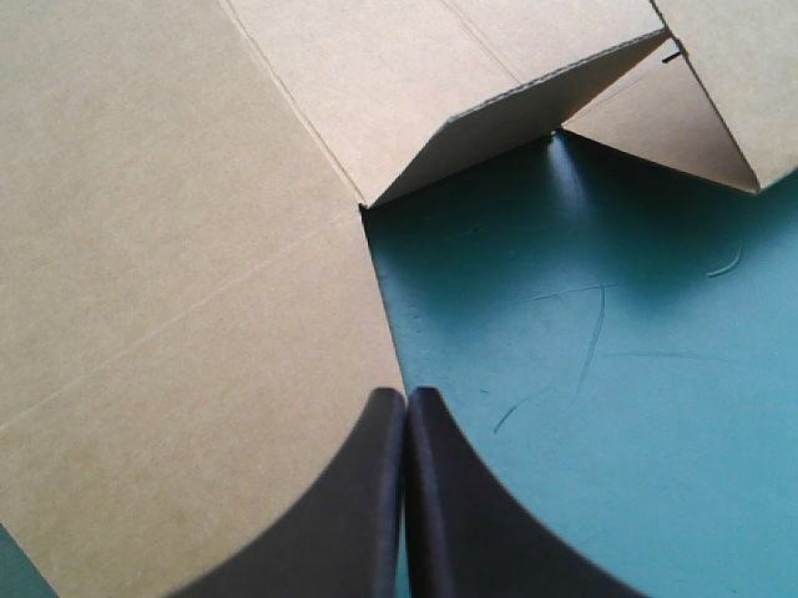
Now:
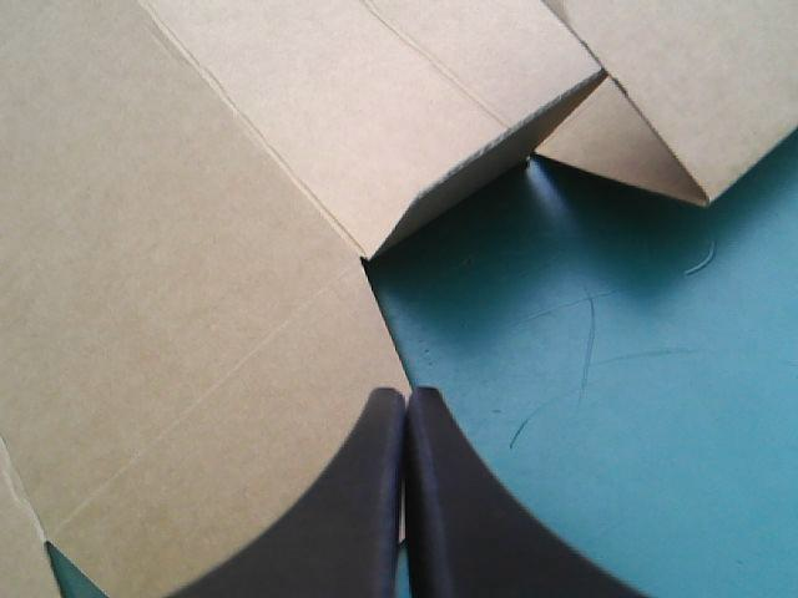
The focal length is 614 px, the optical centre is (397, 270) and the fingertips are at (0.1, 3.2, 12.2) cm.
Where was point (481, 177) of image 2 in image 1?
[504, 138]
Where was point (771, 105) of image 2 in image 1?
out of view
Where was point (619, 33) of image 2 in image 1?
out of view
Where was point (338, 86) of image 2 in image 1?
[359, 28]
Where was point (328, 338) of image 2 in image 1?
[310, 285]
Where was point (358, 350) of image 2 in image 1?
[342, 303]
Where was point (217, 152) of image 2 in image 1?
[217, 73]
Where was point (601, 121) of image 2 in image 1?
[638, 105]
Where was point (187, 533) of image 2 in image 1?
[115, 476]
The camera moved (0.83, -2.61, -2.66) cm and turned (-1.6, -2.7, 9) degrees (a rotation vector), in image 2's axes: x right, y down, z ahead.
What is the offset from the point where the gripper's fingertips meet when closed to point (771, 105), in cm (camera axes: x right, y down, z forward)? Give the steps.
Same point in image 1: out of view, so can't triangulate
Estimated depth ≈ 21.1 cm
Right of the camera ≈ 12.7 cm
Down from the camera ≈ -5.6 cm
Offset = (right, down, depth) - fingertips = (12.7, -5.6, 21.1) - (0.1, 3.2, 12.2) = (12.6, -8.8, 8.9) cm
Between the fingers? no
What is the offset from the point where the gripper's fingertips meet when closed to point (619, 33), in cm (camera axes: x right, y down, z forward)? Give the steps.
Same point in image 1: out of view, so can't triangulate
Estimated depth ≈ 21.1 cm
Right of the camera = (x - centre x) · depth / focal length = (619 - 397) · 21.1 / 614 = 7.6 cm
Down from the camera = (y - centre y) · depth / focal length = (33 - 270) · 21.1 / 614 = -8.1 cm
Offset = (right, down, depth) - fingertips = (7.6, -8.1, 21.1) - (0.1, 3.2, 12.2) = (7.5, -11.3, 8.9) cm
Between the fingers? no
